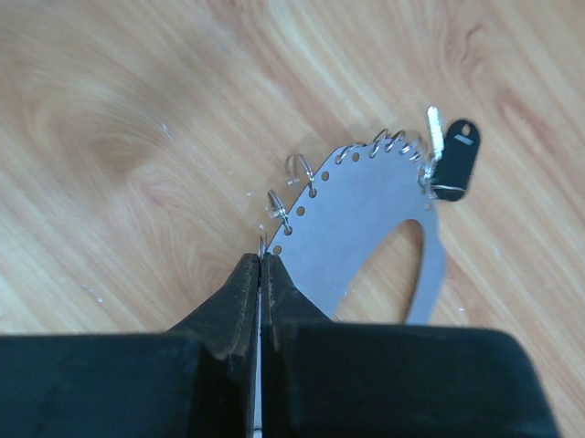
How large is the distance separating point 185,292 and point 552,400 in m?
0.235

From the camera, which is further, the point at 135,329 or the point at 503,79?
the point at 503,79

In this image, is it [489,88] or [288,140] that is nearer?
[288,140]

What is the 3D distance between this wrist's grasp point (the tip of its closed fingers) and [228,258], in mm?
54

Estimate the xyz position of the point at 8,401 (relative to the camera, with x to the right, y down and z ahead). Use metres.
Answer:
(-0.023, 0.015, 0.029)

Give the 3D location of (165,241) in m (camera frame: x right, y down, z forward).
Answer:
(-0.064, 0.011, 0.192)

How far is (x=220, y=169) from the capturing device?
19.8 centimetres

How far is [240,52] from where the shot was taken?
7.82 inches

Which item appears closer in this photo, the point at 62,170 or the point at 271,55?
the point at 62,170

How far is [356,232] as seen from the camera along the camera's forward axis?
0.704 feet

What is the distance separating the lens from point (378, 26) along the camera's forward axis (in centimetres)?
21.8

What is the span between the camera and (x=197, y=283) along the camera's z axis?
0.645ft

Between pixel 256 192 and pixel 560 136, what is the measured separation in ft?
0.628

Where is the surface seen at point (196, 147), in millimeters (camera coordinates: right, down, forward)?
(-48, -36, 194)

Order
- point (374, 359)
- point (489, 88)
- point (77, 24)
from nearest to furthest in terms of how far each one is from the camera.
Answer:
point (374, 359)
point (77, 24)
point (489, 88)

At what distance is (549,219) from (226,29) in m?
0.220

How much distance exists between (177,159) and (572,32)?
0.249 meters

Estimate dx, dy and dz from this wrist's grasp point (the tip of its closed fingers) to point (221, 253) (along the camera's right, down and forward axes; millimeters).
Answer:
(-18, 0, 51)

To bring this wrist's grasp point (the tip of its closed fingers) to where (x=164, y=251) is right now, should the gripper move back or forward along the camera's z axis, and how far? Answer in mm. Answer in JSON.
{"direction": "forward", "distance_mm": 44}

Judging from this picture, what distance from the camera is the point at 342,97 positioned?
0.214 metres

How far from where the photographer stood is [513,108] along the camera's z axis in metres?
0.242

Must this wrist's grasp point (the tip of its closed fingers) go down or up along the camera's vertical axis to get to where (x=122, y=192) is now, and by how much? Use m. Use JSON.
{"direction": "up", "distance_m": 0.030}

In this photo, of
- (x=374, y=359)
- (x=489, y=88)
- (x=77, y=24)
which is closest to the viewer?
(x=374, y=359)

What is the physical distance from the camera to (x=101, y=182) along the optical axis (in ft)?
0.600

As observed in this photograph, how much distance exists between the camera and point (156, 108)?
18.9cm

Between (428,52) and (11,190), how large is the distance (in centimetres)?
22.9

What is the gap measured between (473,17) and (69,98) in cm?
22.5
